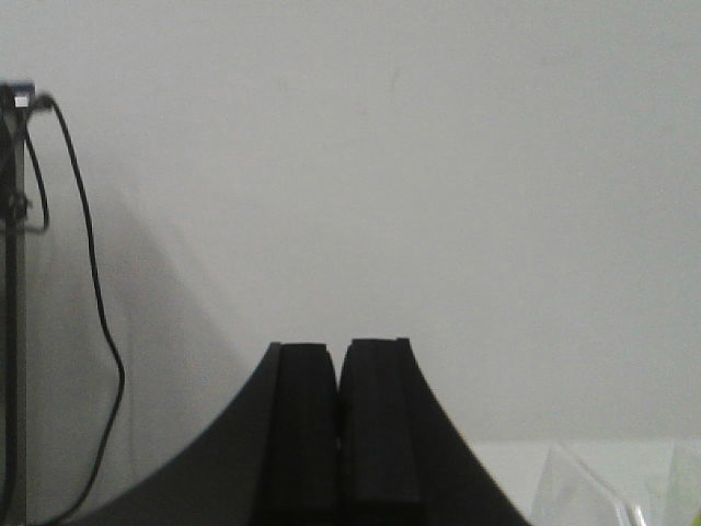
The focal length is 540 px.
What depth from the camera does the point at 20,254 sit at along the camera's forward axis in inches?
30.18

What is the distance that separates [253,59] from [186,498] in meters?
0.833

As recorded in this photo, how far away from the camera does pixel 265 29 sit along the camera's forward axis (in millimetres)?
812

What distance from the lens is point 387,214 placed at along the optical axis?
827mm

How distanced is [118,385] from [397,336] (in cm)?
42.6

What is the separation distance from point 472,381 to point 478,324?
0.085 m

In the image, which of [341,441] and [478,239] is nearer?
[341,441]

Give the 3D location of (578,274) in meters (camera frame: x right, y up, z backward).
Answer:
(0.348, -0.053, -0.814)

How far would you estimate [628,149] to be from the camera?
0.816m

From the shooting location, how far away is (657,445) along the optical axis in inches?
28.28

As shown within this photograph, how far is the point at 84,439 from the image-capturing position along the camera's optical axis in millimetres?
822

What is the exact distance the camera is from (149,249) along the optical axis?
835mm

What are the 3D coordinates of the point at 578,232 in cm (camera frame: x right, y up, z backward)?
(34.9, 0.9, -81.6)

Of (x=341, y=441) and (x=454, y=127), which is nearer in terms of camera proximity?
(x=341, y=441)

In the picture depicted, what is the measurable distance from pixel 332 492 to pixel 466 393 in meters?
0.786

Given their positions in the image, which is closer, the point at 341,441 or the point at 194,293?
the point at 341,441

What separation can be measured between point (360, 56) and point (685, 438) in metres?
0.676

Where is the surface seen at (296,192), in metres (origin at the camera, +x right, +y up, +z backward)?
(-0.073, 0.072, -0.833)

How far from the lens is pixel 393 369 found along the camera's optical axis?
0.321 feet

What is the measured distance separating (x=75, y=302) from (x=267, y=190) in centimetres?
34.1

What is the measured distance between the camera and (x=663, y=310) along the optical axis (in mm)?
808
